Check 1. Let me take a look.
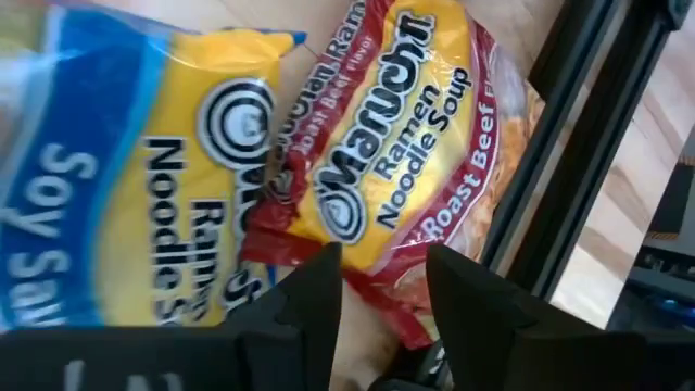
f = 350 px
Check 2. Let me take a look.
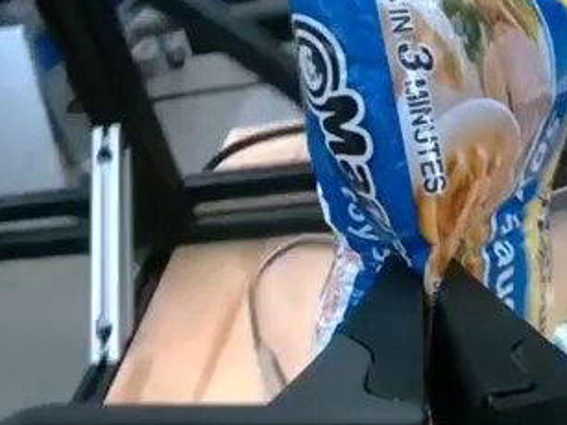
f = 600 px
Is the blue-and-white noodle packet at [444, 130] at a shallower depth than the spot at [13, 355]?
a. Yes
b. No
a
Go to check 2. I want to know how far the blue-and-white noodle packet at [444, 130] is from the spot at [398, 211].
0.015 m.
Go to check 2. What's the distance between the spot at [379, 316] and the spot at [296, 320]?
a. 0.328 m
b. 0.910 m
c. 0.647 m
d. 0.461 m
a
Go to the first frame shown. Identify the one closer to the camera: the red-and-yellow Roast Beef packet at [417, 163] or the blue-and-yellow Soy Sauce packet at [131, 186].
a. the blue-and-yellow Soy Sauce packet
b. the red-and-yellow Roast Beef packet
a
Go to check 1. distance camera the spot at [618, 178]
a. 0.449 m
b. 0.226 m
b
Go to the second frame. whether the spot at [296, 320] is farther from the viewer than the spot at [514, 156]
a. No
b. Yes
b
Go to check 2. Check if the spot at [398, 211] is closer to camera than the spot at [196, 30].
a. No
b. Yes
b
